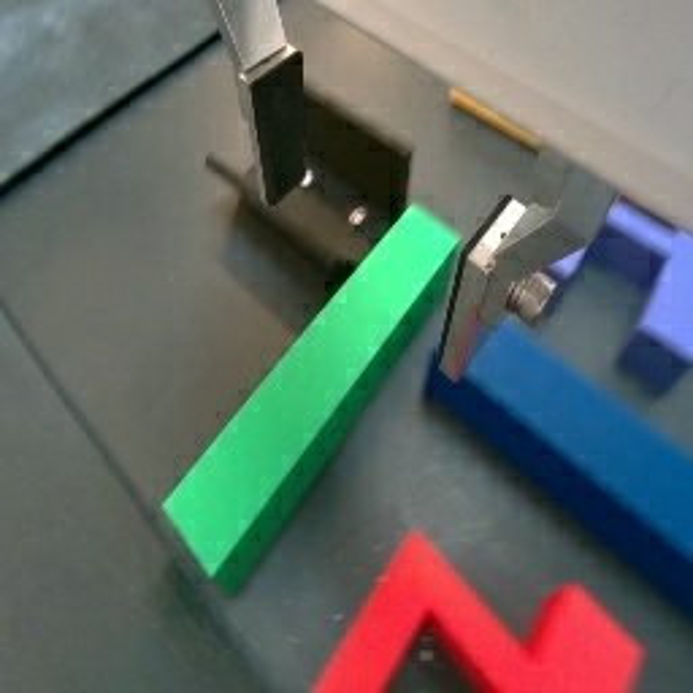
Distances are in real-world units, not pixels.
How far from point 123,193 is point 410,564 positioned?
1.001 feet

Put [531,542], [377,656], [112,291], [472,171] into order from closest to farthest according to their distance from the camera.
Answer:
1. [377,656]
2. [531,542]
3. [112,291]
4. [472,171]

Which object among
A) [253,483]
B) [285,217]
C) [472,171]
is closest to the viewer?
[253,483]

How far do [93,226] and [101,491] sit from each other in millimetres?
178

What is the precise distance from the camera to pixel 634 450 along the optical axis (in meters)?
0.202

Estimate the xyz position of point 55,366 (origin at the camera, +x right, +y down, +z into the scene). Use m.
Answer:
(-0.185, 0.010, 0.273)

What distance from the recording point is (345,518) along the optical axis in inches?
9.01

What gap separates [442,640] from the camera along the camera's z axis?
0.632 feet

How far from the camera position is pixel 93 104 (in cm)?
37.1

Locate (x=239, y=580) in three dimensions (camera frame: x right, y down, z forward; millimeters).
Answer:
(-50, 89, 212)

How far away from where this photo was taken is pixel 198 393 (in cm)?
26.2

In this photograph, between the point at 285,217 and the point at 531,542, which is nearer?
the point at 531,542

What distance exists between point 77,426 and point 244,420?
10.7 cm

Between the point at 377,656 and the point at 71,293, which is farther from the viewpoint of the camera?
the point at 71,293

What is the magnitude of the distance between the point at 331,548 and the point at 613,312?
0.721 feet

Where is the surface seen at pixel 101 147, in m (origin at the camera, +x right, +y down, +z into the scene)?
(-0.207, -0.130, 0.366)

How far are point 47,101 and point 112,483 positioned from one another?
0.907ft

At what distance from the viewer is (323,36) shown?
0.435 m

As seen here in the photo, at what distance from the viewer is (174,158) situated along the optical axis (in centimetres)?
35.7

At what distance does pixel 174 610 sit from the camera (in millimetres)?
194

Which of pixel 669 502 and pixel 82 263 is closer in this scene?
pixel 669 502

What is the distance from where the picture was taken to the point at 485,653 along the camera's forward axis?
0.174 meters

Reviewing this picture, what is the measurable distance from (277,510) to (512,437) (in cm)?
12.7
